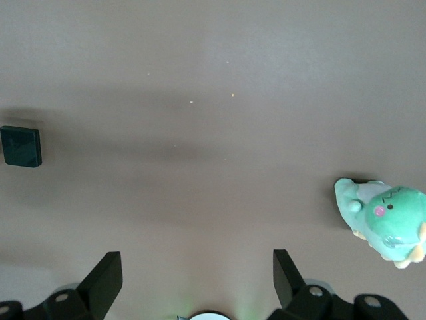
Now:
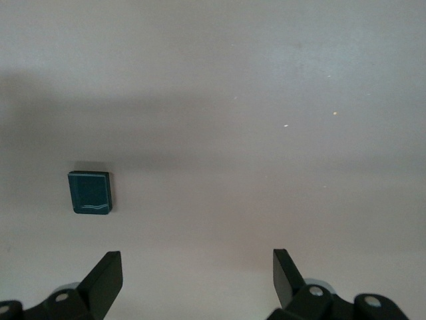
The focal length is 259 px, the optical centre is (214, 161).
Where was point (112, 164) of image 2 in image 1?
[42, 122]
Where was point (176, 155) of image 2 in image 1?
[98, 119]
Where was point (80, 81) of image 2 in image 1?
[14, 45]
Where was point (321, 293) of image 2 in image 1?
on the gripper
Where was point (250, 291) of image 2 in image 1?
[163, 249]
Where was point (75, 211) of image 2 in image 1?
[7, 163]
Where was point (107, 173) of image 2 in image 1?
[37, 130]
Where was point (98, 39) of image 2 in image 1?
[29, 9]
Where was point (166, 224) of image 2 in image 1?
[90, 181]
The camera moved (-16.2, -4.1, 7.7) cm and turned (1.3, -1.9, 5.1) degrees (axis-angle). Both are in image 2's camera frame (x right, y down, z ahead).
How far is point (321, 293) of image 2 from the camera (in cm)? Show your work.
Match in image 1: it moves with the camera, so can't triangulate
Depth: about 10.1 cm
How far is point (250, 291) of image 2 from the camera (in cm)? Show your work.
Match in image 1: (163, 249)
Lens distortion: small
Corrected for the turn = (163, 249) rotated by (-1.3, 1.9, -5.1) degrees = (180, 259)
Parallax in x = 180 - 250 = -70 px
Pixels from centre = 180 - 214 = -34 px
Depth = (focal length * move right - pixels from centre * move ahead) / parallax = (259 * (-16.2) - (-34) * 7.7) / (-70) = (-4195.8 - (-261.8)) / (-70) = -3934 / (-70) = 56.2 cm
